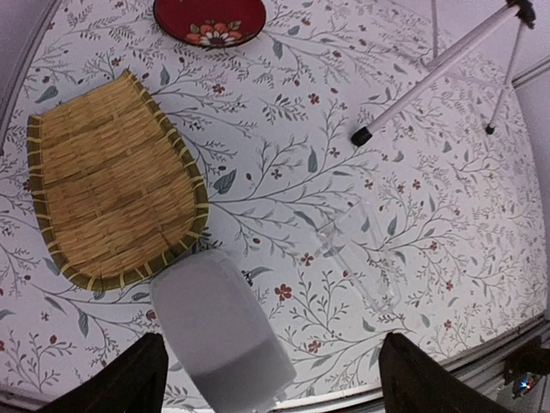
Compute the distance along the gripper's forward axis from the finger tips to the yellow woven bamboo tray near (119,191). Roughly is fine. Don't use digits. -> One hundred eighty-eight millimetres
Tell me the sideways offset of the yellow woven bamboo tray relative to the end effector. Roughly is fine. Don't use digits. -> One hundred fifty-eight millimetres to the left
